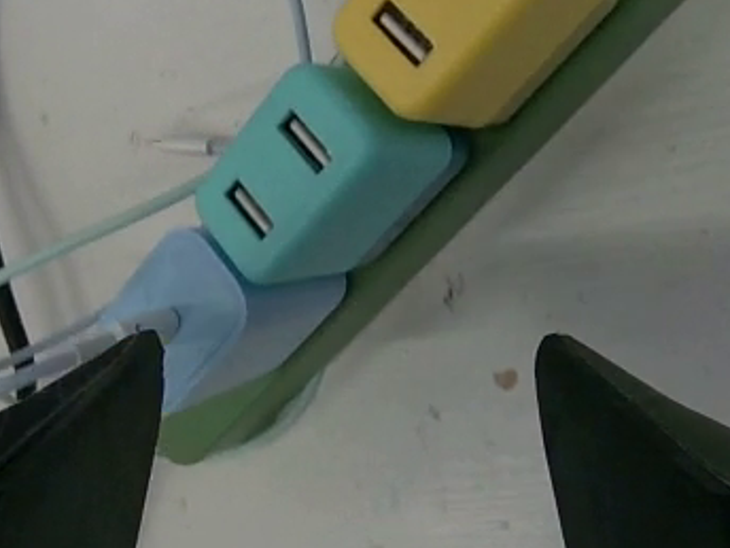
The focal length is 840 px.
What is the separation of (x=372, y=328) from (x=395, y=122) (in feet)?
0.32

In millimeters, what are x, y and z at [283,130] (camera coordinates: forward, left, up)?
(154, 15, 27)

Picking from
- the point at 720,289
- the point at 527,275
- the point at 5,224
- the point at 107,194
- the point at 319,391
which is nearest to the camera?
the point at 720,289

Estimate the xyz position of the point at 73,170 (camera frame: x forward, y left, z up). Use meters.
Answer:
(0.289, 0.102, 0.036)

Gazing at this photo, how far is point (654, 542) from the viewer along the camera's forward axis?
92 millimetres

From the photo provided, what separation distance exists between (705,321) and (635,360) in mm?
19

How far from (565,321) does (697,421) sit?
0.11m

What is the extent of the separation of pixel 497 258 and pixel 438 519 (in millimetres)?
77

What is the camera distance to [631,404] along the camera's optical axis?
0.11 meters

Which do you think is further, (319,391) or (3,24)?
(3,24)

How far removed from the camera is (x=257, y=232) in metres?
0.16

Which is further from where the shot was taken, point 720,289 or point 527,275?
point 527,275

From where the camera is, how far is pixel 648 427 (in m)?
0.10

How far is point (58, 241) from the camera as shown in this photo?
0.960 feet

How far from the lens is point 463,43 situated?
0.14 m

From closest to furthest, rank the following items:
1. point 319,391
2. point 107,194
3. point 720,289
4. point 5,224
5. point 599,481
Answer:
point 599,481, point 720,289, point 319,391, point 107,194, point 5,224

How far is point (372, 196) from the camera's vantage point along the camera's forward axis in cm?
15.8

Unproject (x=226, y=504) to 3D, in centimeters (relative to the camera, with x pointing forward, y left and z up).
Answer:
(27.6, 4.6, -7.6)

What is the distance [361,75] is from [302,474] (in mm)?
151

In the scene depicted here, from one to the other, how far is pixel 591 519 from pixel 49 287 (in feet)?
0.78

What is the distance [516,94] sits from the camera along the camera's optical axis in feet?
0.54

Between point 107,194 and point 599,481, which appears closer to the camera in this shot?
point 599,481

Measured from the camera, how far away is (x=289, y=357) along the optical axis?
0.709ft
